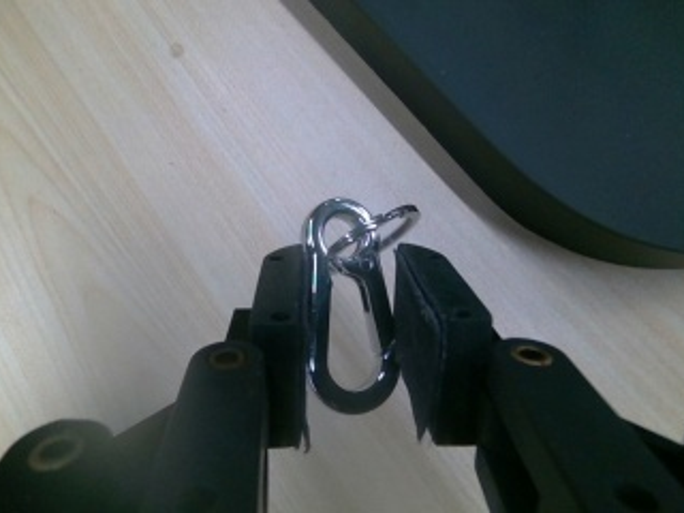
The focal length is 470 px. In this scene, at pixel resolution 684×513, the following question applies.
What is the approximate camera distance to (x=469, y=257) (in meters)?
0.16

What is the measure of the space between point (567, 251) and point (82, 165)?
0.18 metres

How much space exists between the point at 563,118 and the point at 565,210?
0.166 feet

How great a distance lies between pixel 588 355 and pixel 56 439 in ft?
0.51

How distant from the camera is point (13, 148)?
175 mm

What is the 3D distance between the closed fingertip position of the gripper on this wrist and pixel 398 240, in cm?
5.8

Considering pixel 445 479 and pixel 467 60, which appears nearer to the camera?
pixel 445 479

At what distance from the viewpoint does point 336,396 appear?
9.7 centimetres

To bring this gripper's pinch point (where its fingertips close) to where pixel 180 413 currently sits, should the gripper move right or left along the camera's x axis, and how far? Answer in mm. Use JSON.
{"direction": "left", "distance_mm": 21}

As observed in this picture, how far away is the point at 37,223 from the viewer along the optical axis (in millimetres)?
169

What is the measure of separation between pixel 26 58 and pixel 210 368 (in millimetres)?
188

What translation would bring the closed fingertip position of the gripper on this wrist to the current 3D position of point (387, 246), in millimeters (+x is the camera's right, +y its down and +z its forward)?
(15, -10, 53)

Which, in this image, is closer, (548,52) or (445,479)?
(445,479)

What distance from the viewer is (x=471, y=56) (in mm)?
176

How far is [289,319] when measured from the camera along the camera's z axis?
75 millimetres

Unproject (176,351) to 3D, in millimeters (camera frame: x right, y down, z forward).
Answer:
(-59, 34, 161)

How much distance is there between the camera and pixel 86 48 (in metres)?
0.18

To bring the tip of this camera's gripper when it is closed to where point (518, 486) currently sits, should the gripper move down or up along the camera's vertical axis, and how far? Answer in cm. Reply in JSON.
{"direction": "down", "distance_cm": 2.5}

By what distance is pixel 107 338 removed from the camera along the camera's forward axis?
162mm

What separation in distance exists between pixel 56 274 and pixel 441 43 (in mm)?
168

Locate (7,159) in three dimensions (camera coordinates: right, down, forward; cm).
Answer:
(-13.3, -3.9, 17.4)

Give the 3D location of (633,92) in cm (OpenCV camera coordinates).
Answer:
(10.3, -5.8, 17.1)

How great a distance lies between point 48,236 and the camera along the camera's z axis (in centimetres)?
16.8

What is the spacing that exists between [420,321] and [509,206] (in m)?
0.09
